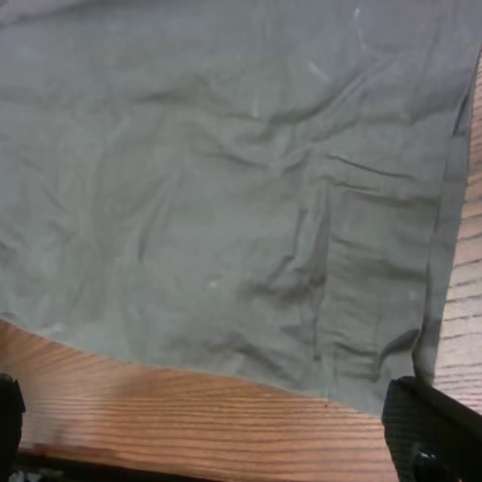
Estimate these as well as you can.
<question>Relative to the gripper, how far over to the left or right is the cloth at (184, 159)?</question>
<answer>left: 1.3 centimeters</answer>
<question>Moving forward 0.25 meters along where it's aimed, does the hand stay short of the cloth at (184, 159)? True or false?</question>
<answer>false</answer>
